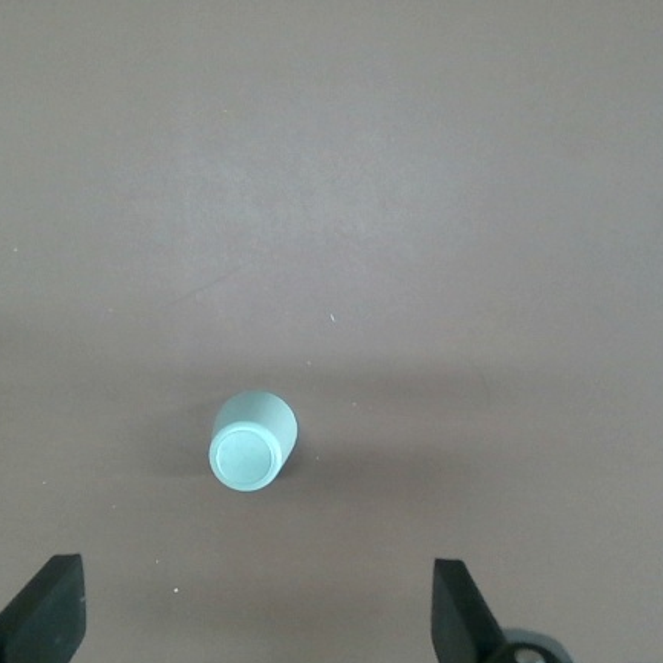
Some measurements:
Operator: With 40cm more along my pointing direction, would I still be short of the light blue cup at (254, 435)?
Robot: nope
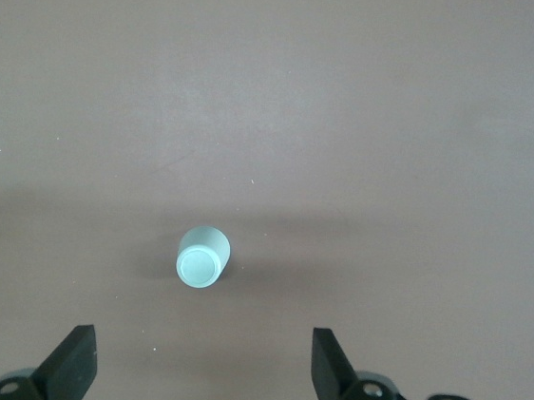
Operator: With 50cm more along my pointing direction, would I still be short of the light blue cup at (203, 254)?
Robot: nope
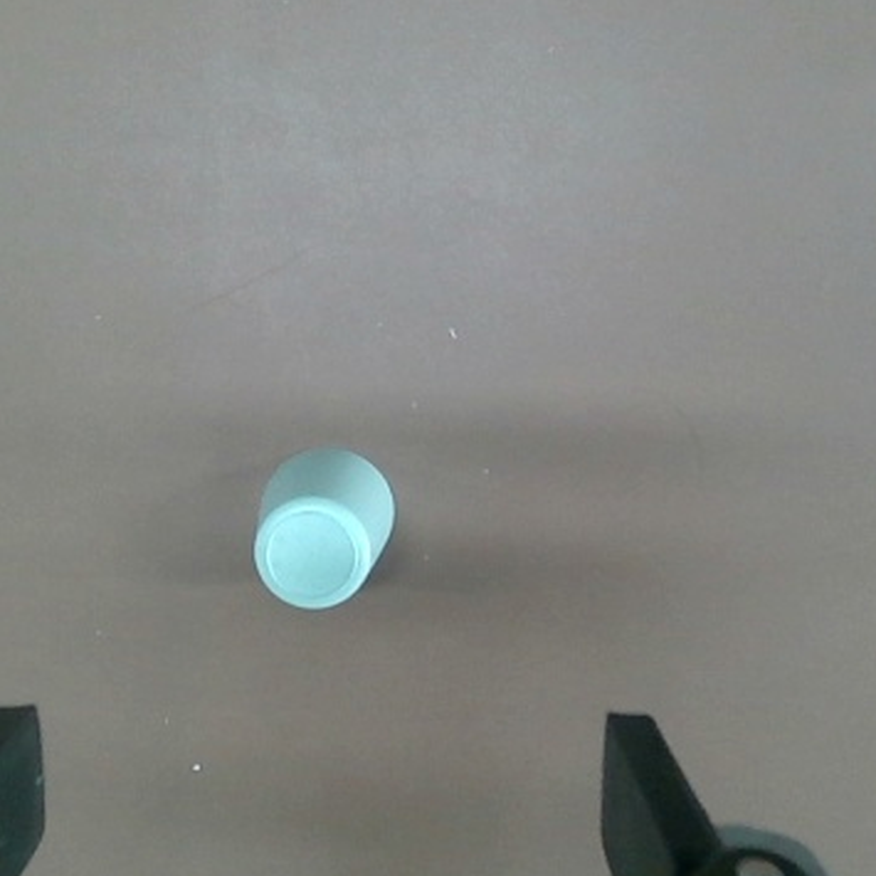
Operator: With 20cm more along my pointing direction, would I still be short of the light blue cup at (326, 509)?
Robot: yep
